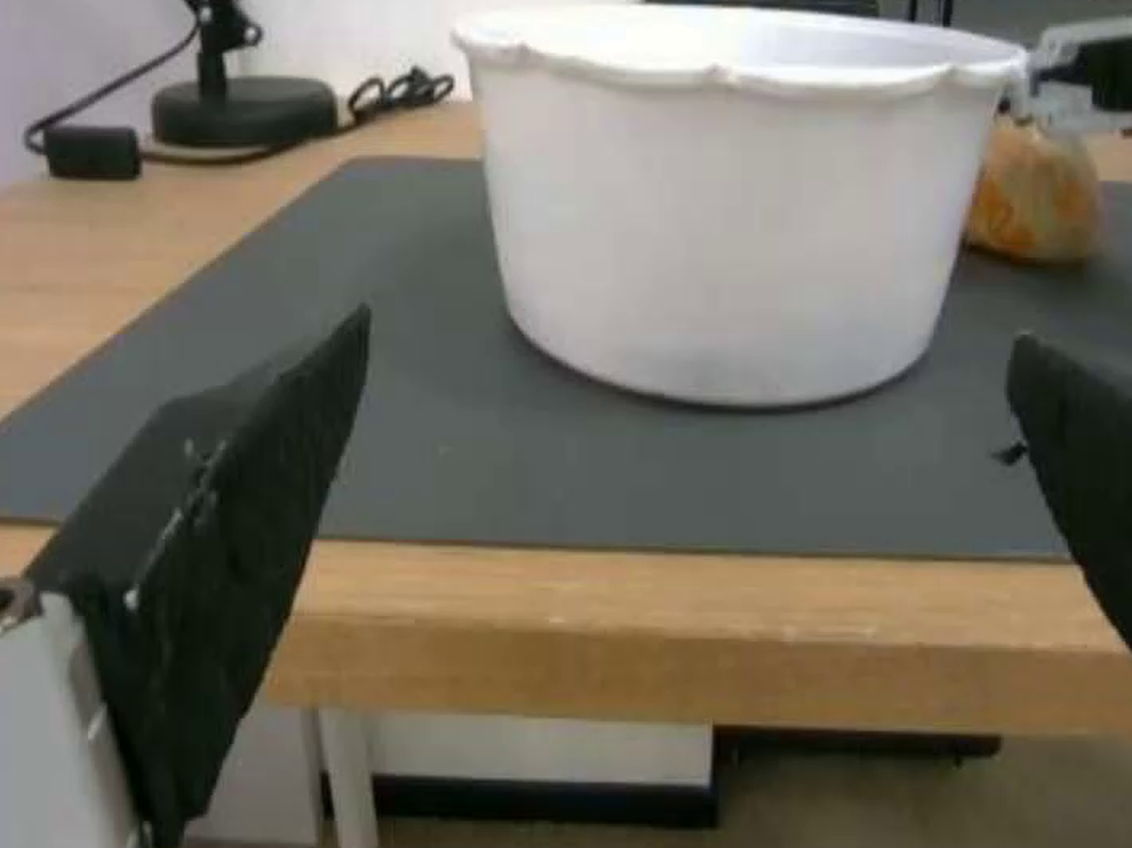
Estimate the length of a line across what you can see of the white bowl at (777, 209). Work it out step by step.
Real span: about 18.1 cm
Edge pixels: (489, 189), (961, 222)
Span in pixels = sqrt((961 - 489)^2 + (222 - 189)^2) = 473 px
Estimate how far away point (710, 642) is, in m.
0.20
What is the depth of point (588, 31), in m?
0.42
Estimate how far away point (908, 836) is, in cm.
117.8
